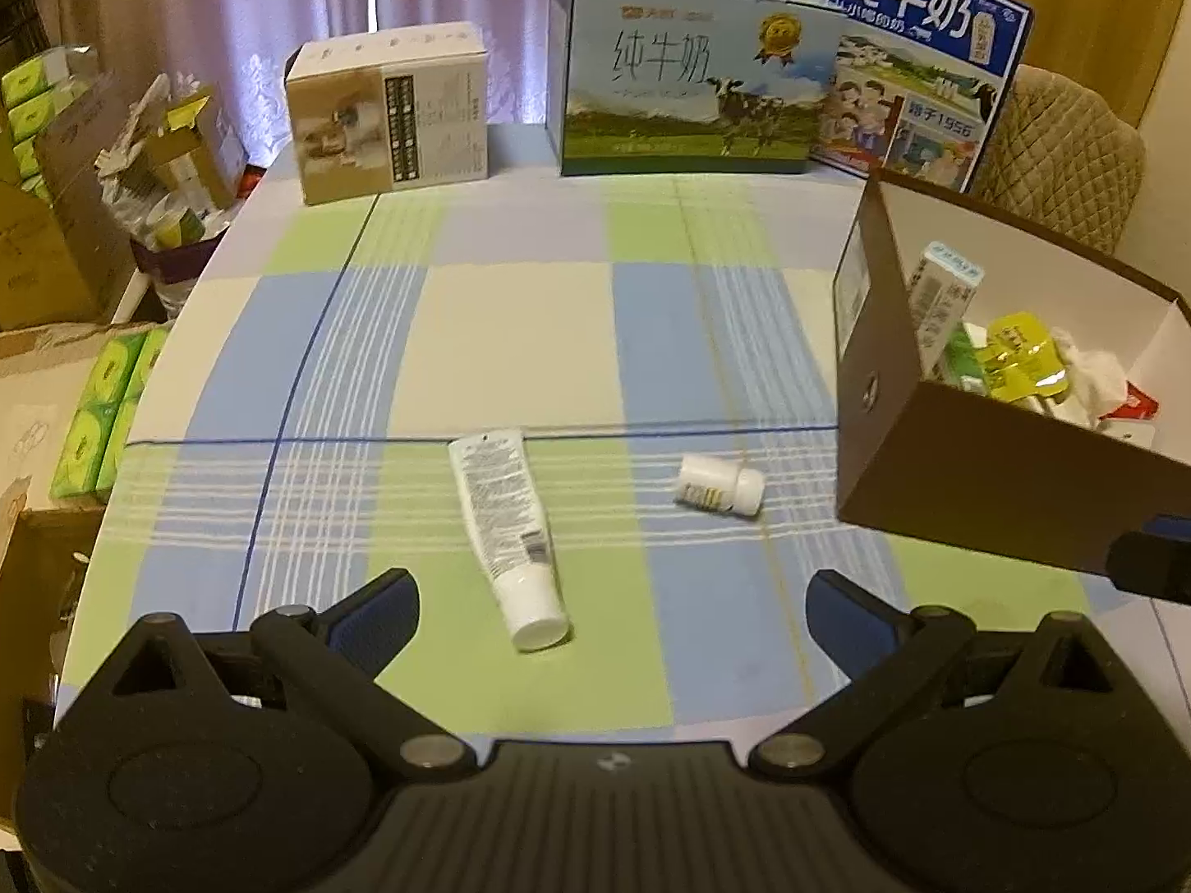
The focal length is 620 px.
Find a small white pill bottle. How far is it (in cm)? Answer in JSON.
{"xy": [719, 484], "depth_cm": 32.9}
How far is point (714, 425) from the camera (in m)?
0.384
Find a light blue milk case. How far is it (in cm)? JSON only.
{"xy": [687, 71], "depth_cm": 50.5}
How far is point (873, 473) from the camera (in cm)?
30.7
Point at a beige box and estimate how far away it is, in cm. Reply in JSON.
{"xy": [390, 124], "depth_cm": 47.7}
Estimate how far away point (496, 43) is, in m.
1.259
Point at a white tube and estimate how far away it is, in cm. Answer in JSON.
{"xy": [509, 532], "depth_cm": 30.6}
